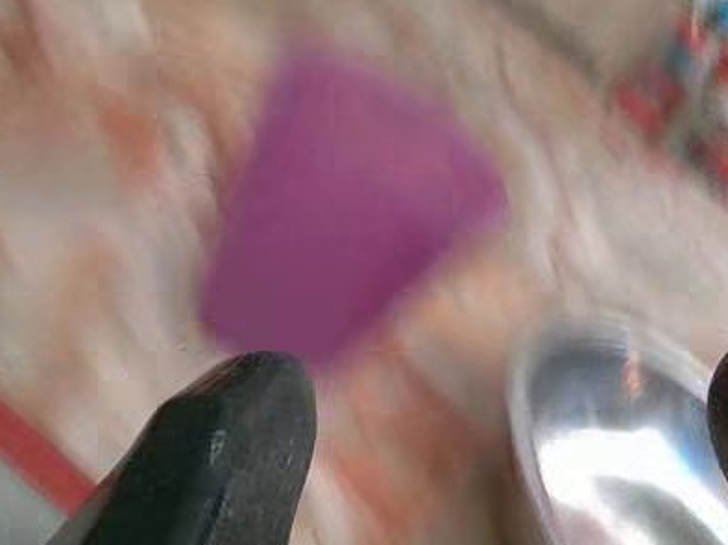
Range to point column 10, row 331? Round it. Tell me briefly.
Depth: 21 cm.

Which sits closer to the camera, point column 690, row 272 or point column 429, row 331, in this frame? Tell me briefly.
Looks like point column 429, row 331.

Not the pixel distance, the real one: how far is point column 516, row 448 from point column 10, row 331? Round it. Tell me briefly.
14 cm

Say how much deeper point column 619, row 303 sits than point column 108, row 170. Round it. Answer in a sentence.
It's 18 cm farther away.

does the camera sit more than 55 cm from point column 163, row 350
True or false?
False.

I'd like the distance from the camera to point column 516, row 448. Round it. Tell me briefly.
Approximately 22 cm.

